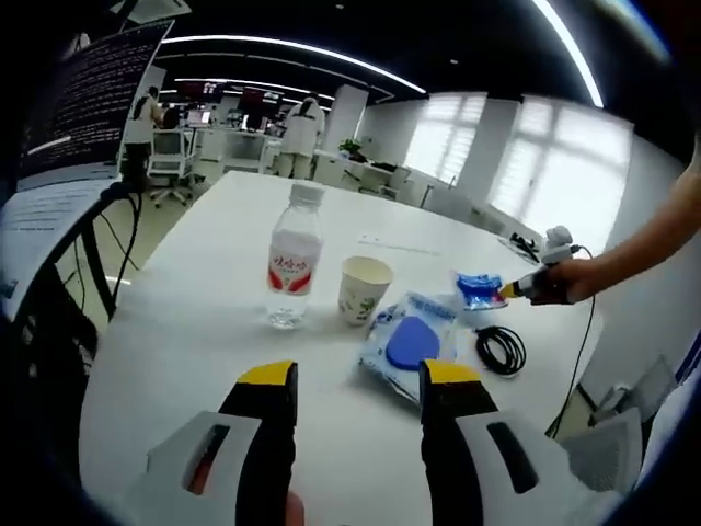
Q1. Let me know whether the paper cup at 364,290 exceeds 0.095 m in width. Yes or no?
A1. No

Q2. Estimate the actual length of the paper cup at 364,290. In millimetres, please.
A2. Estimated 96 mm.

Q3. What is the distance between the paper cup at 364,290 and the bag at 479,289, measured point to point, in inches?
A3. Just about 10.7 in.

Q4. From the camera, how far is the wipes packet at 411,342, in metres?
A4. Roughly 0.309 m.

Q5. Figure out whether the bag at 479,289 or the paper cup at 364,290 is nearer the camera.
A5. The paper cup is closer.

